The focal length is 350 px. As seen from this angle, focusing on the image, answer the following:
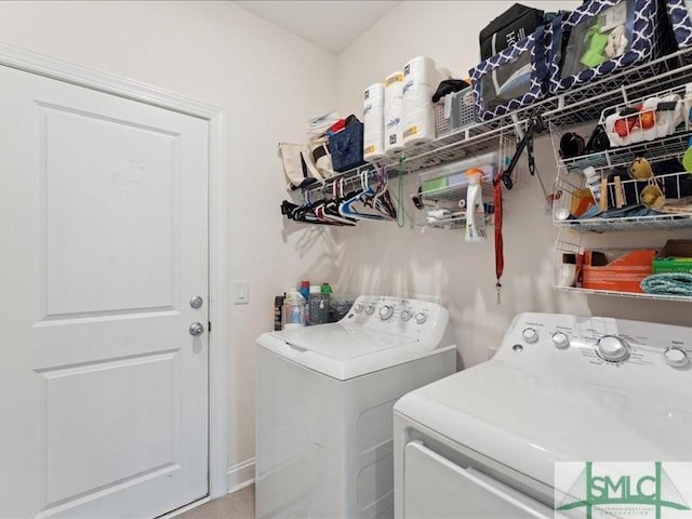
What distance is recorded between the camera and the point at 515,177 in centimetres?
146

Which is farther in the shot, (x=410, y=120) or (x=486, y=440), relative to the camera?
(x=410, y=120)

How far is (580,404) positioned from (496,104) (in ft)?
3.06

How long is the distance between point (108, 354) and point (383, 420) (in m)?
1.30

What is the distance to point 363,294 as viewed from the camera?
2.20m

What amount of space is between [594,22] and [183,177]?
5.80 ft

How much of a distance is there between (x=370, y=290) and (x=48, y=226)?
63.0 inches

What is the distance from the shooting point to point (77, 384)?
5.13 ft

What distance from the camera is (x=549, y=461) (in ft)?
2.23

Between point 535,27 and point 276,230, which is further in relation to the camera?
point 276,230

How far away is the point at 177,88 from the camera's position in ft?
5.98

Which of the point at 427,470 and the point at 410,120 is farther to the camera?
the point at 410,120

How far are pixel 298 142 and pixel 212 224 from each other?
0.80 meters

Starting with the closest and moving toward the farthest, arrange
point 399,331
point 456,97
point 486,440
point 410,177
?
point 486,440
point 456,97
point 399,331
point 410,177

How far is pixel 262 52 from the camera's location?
2125mm

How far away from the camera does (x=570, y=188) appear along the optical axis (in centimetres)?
123

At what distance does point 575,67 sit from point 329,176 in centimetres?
126

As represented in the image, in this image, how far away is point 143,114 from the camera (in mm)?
1729

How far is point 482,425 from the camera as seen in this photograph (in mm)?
807

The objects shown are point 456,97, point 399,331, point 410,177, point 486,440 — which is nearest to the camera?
point 486,440

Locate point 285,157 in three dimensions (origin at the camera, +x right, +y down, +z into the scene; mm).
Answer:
(-366, -624, 2156)

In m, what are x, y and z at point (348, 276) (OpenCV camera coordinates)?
(0.02, 0.11, 2.33)

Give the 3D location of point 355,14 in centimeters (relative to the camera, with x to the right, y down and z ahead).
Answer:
(5, -146, 210)
